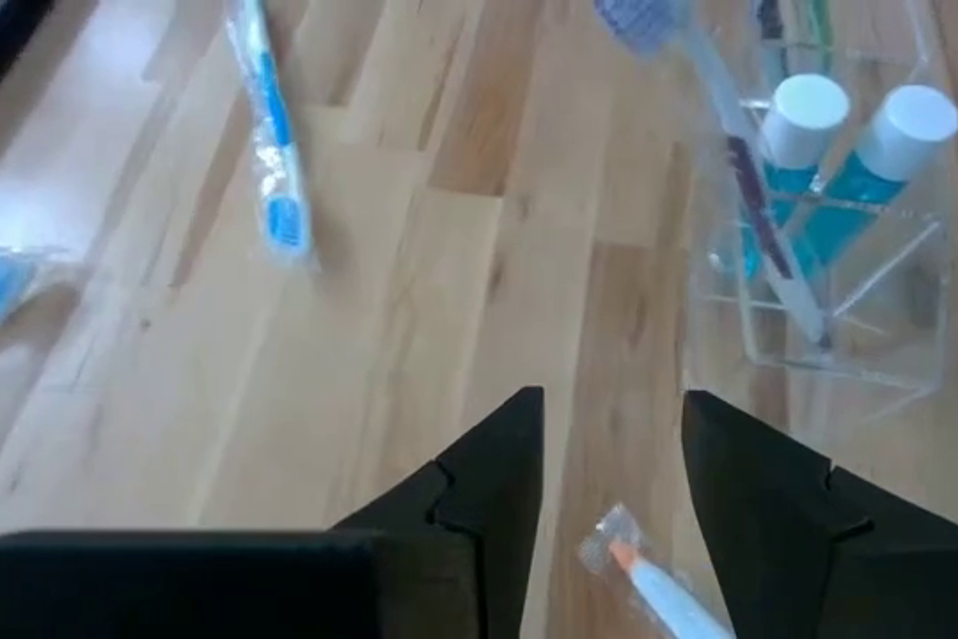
Prompt: Give the pixel coordinates of the wrapped orange-tipped toothbrush. If it isn't there, say 'can't see it'.
Response: (x=653, y=583)

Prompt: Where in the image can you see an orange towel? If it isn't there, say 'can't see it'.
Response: can't see it

